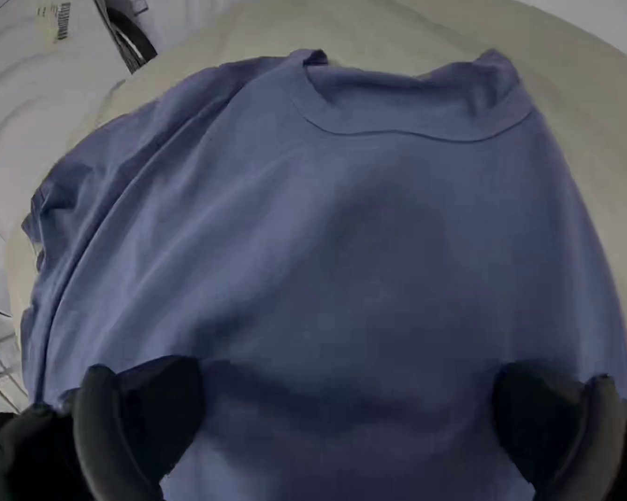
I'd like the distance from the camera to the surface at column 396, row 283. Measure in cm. Close to 13.8 cm.
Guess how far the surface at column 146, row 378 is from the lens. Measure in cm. Roughly 9.5 cm.
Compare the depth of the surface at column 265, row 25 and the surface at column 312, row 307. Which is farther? I'd go with the surface at column 265, row 25.
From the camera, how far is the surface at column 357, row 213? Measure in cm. Around 15.2 cm.
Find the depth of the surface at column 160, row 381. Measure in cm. It's 10.1 cm away.
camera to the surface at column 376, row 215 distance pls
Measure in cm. I'd estimate 15.1 cm.
